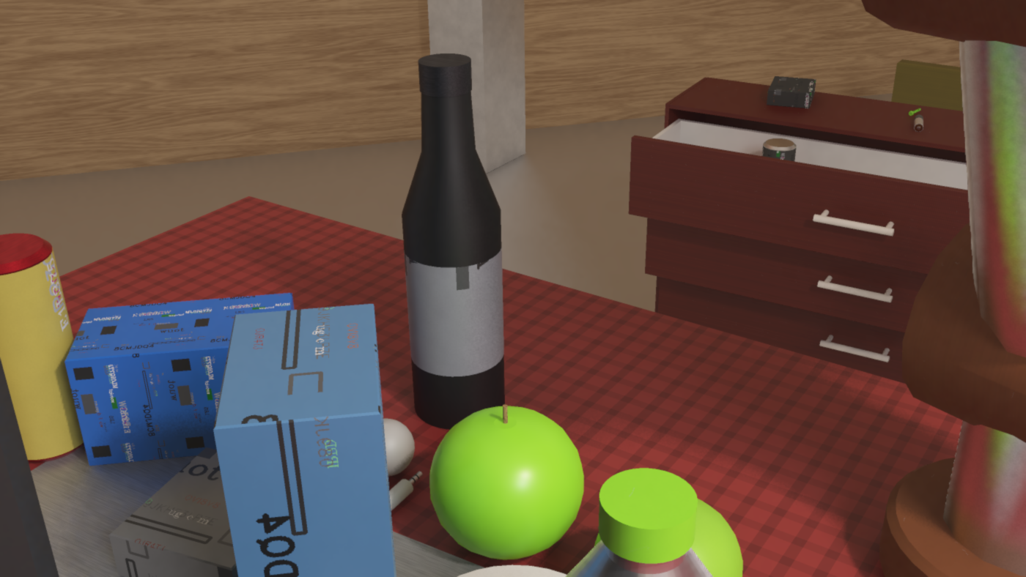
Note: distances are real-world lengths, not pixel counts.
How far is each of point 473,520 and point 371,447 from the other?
138 millimetres

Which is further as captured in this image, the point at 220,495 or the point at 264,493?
the point at 220,495

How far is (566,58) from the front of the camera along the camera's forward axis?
4.063 m

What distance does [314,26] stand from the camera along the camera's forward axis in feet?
12.375

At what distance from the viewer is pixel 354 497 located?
42.3cm

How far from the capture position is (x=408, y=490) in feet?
2.021

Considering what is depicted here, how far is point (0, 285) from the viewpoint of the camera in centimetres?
59.7

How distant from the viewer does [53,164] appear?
3749mm

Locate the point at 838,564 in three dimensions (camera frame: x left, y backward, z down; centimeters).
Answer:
(-17.2, -56.5, 14.6)

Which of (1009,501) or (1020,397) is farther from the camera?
(1009,501)

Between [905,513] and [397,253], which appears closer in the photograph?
[905,513]

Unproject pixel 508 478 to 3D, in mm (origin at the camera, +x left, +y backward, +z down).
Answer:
(2, -530, 94)

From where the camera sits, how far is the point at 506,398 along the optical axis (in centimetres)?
71.4

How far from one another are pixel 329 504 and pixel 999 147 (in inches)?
11.34

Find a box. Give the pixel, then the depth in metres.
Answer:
(154, 375), 0.630 metres

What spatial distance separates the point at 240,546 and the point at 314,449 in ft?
0.178

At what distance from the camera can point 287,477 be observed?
414mm

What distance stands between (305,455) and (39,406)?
0.992ft
